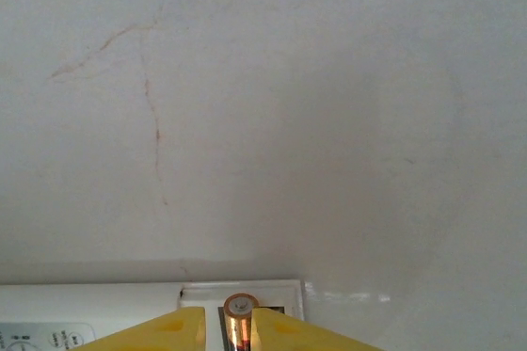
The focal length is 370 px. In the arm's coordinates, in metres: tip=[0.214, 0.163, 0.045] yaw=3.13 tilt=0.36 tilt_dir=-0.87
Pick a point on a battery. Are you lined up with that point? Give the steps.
Battery: pixel (240, 309)
Going straight down, the gripper lands at: (242, 296)
Gap right in the picture ≈ 0.000 m
Gap up in the picture ≈ -0.003 m
Picture right, in the arm's axes = (cos(yaw), sin(yaw)) = (cos(3.13), sin(3.13)) = (-1.000, 0.012)
Picture up, in the arm's axes = (-sin(yaw), cos(yaw)) = (-0.012, -1.000)
Move = gap right × picture right + gap up × picture up = 0.000 × (-1.000, 0.012) + (-0.003) × (-0.012, -1.000) = (0.000, 0.003) m
Goal = tip + move = (0.214, 0.163) + (0.000, 0.003) = (0.214, 0.166) m
Distance to move = √(0.000² + 0.003²) = 0.003 m
Lined up (within 0.02 m)? 0.003 < 0.02, so yes
